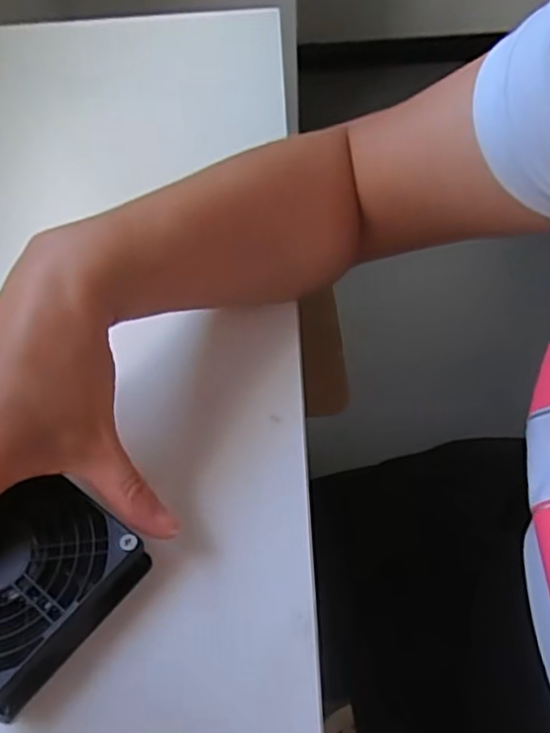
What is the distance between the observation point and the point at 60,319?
0.864 ft

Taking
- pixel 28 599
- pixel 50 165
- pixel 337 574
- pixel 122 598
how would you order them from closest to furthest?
pixel 28 599, pixel 122 598, pixel 337 574, pixel 50 165

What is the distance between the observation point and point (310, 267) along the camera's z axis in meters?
0.375

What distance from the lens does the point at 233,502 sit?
0.316 meters

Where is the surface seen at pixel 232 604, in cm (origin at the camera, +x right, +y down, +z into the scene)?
(-2.0, 11.1, 28.7)

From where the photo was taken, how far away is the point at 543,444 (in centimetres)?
30.8

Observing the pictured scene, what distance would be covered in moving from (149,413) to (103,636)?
0.390ft

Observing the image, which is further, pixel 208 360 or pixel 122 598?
pixel 208 360

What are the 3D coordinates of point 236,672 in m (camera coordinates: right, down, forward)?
(-0.017, 0.136, 0.271)

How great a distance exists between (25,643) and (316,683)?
12.3 cm

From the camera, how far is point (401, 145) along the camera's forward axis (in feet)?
1.186

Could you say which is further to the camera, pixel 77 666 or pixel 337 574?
pixel 337 574

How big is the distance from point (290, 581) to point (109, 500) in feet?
0.303

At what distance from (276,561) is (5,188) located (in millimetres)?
456

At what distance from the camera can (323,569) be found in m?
0.519

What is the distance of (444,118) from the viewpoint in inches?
13.62

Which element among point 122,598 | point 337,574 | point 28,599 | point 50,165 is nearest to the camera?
point 28,599

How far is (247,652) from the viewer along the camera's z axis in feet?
0.901

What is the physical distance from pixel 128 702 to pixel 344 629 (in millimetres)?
265

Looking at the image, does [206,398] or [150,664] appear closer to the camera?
[150,664]

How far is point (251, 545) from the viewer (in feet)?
0.997

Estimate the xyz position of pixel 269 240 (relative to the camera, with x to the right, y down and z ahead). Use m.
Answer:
(-0.004, -0.065, 0.347)

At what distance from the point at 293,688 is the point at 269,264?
0.214 meters
